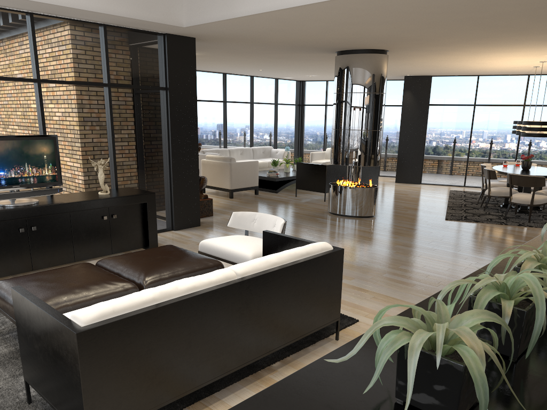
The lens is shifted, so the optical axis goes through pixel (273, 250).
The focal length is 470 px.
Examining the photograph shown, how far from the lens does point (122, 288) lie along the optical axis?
3.51 m

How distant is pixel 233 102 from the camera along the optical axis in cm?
1254

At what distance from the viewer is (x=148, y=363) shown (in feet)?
7.89

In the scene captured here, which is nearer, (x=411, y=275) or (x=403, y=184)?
(x=411, y=275)

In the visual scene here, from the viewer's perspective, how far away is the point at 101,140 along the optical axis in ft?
20.0

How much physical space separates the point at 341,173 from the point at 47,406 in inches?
320

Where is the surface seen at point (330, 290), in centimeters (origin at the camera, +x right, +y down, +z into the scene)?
(42, 30, 348)

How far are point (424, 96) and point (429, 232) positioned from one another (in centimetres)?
613

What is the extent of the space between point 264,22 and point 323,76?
25.0 feet

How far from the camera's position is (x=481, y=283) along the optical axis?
4.21 feet

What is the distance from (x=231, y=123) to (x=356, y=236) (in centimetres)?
700

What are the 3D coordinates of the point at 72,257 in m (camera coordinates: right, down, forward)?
(-2.30, 0.08, 5.39)

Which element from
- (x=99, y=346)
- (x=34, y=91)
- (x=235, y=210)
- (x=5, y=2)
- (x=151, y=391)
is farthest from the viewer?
(x=235, y=210)

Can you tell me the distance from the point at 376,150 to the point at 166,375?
20.9 ft

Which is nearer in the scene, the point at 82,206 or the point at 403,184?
the point at 82,206

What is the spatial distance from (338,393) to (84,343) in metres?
1.44

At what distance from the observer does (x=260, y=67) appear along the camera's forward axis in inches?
418

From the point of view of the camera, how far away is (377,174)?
36.2 ft

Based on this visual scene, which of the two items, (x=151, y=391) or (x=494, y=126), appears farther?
(x=494, y=126)

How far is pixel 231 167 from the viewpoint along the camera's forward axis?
974cm

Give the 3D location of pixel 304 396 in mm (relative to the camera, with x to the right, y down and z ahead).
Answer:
(70, 336, 1079)

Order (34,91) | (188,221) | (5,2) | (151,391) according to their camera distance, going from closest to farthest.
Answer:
(151,391) < (5,2) < (34,91) < (188,221)

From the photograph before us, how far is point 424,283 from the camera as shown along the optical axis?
5025mm
